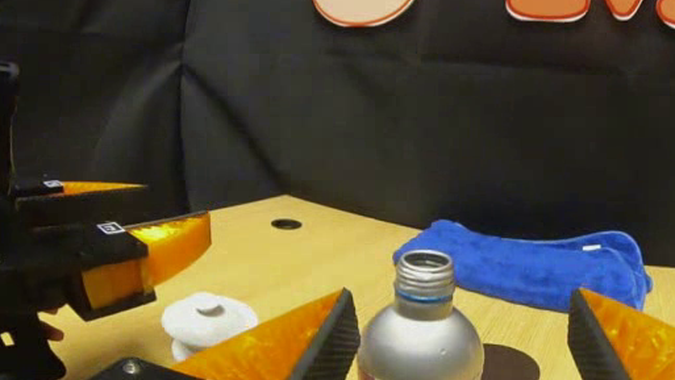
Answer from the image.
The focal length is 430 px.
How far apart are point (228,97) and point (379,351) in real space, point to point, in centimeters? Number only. 84.9
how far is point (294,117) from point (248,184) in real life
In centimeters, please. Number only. 22.7
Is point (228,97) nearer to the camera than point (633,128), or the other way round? point (633,128)
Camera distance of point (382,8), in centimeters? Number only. 63.5
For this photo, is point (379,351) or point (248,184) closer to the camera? point (379,351)
